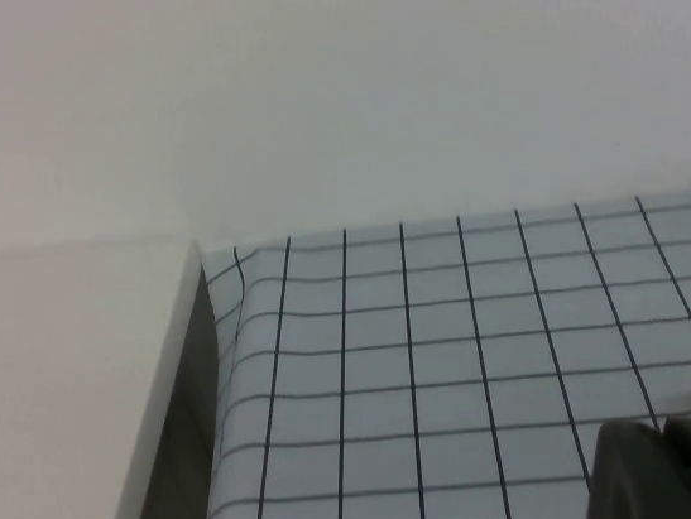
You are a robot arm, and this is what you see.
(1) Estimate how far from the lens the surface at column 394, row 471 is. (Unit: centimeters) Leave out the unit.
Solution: 51.0
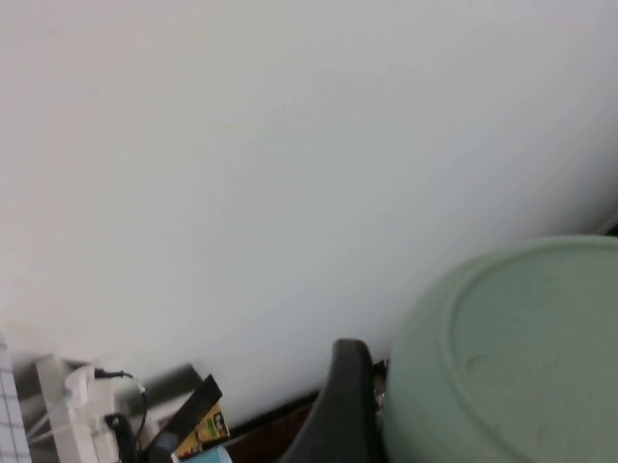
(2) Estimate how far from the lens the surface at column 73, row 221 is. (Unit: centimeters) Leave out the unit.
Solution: 67.5
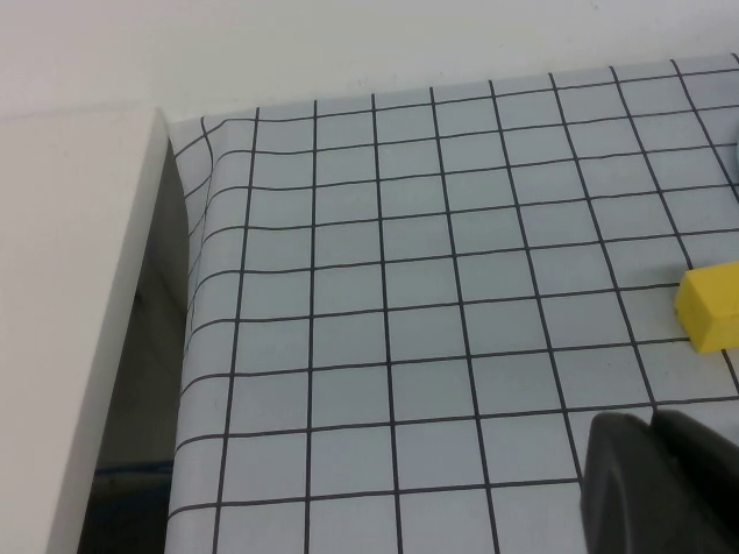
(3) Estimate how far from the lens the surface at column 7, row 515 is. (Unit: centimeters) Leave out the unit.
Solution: 40.8
